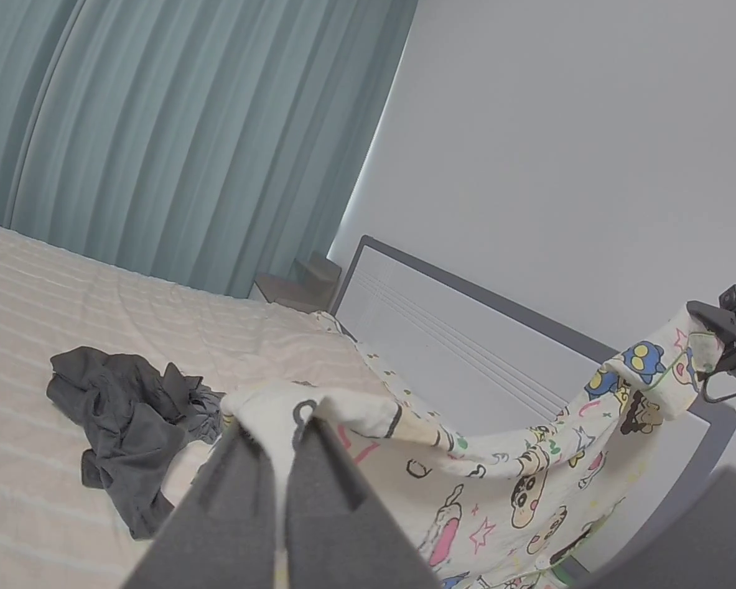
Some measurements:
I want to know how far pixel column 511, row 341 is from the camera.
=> 90.9 centimeters
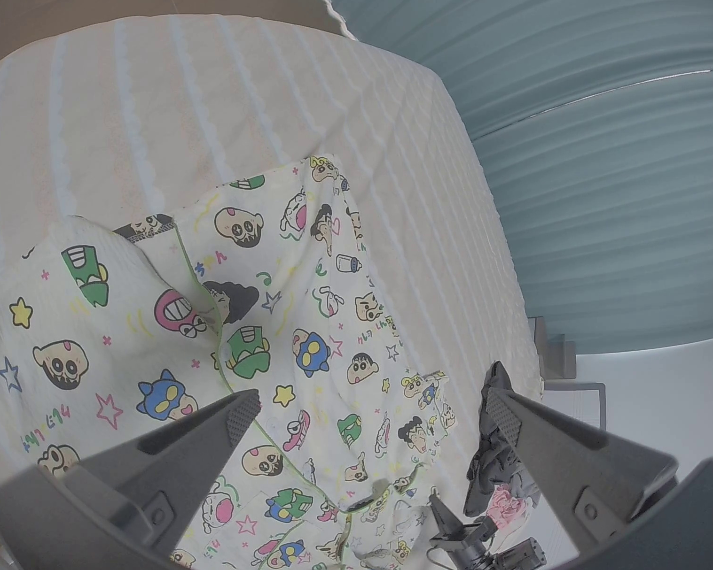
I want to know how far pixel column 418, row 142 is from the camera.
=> 52.4 centimeters
